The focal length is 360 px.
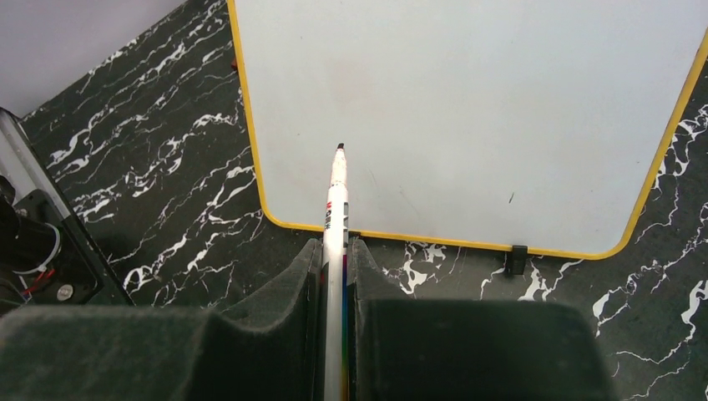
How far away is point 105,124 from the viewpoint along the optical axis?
1.747 feet

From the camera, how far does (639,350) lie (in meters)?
0.319

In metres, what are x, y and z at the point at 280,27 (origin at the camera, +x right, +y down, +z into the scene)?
(-0.059, -0.142, 0.290)

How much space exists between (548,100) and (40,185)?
2.090 feet

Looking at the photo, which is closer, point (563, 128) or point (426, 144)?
point (563, 128)

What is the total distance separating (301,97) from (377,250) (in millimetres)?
177

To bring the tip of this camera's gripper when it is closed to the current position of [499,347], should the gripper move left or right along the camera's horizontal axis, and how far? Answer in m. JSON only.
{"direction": "right", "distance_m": 0.020}

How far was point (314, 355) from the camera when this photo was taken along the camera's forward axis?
0.339ft

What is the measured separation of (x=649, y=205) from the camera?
369 mm

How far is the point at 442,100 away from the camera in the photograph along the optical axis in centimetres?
29.5

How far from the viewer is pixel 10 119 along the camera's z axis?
0.567 meters

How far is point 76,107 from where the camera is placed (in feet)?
1.827

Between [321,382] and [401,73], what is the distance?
25.0cm

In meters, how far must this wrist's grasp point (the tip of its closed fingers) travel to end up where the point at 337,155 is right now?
0.052

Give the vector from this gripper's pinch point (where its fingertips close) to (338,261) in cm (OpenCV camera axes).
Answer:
(0.2, 0.4, -1.6)

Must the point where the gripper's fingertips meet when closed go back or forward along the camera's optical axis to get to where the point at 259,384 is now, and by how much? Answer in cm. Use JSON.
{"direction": "back", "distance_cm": 9.5}

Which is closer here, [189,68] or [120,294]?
[120,294]

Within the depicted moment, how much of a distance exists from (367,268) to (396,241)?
28.8 centimetres

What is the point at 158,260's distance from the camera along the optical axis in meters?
0.427

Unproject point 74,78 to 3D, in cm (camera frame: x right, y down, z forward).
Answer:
(-45.9, -20.6, 58.6)

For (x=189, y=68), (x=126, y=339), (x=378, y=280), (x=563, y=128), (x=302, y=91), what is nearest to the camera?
(x=126, y=339)

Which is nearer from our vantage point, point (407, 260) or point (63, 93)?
point (407, 260)

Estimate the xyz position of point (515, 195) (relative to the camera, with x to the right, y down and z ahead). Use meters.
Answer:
(0.138, -0.008, 0.309)

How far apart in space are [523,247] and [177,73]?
53.9 cm

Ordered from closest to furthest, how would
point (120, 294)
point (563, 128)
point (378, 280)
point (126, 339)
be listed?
point (126, 339) → point (378, 280) → point (563, 128) → point (120, 294)

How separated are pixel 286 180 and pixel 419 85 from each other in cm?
15.5

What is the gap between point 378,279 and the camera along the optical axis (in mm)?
99
